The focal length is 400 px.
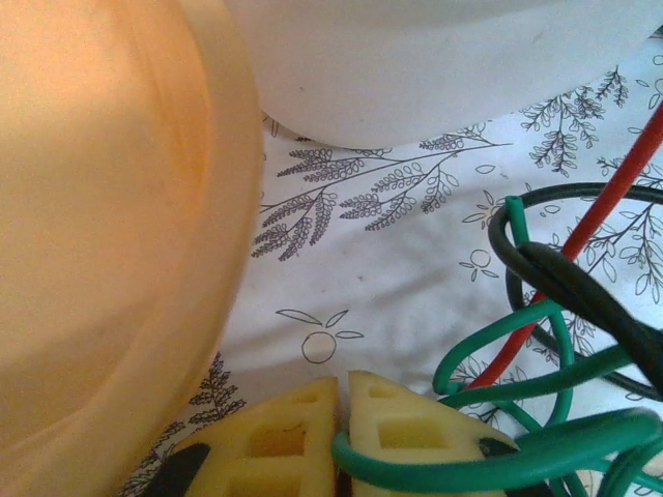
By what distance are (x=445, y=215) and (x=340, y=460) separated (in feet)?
0.255

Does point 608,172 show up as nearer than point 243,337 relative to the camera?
No

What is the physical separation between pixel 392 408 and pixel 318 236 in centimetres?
5.2

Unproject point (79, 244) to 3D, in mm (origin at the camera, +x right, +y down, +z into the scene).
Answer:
(-65, -1, 101)

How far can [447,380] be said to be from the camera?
96 millimetres

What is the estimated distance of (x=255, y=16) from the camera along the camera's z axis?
3.83 inches

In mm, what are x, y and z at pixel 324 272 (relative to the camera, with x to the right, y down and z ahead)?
(-3, 6, 108)

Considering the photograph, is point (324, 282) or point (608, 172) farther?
point (608, 172)

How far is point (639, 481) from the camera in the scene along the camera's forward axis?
9.5cm

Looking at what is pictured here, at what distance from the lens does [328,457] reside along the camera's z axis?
2.40 inches

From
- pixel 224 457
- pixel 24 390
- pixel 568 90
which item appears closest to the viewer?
pixel 224 457

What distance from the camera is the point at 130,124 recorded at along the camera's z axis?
113 mm

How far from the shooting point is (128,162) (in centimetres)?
11.0

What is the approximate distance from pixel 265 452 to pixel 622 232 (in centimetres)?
12.0

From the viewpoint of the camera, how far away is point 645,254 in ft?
0.396

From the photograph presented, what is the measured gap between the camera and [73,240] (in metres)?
0.102

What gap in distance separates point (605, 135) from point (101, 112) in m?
0.161
